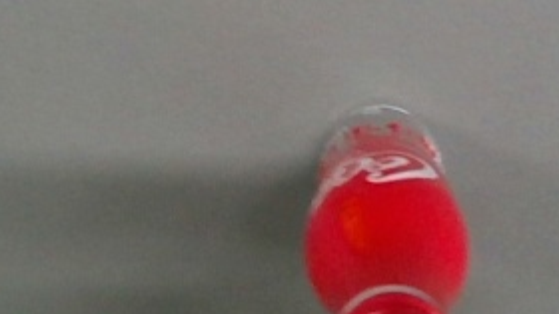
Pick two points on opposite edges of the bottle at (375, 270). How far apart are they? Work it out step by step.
Physical span: about 4.5 cm
Endpoints: (308, 270), (466, 270)
Apparent span = 466 - 308 = 158 px
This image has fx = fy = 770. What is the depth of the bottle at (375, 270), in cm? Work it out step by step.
Depth = focal length * physical span / apparent span = 770 * 4.5 / 158 = 21.9 cm
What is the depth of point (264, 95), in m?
0.34
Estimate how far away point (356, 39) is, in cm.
33.5
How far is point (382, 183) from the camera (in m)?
0.23
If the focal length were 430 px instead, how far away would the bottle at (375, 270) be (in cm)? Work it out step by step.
Depth = focal length * physical span / apparent span = 430 * 4.5 / 158 = 12.2 cm
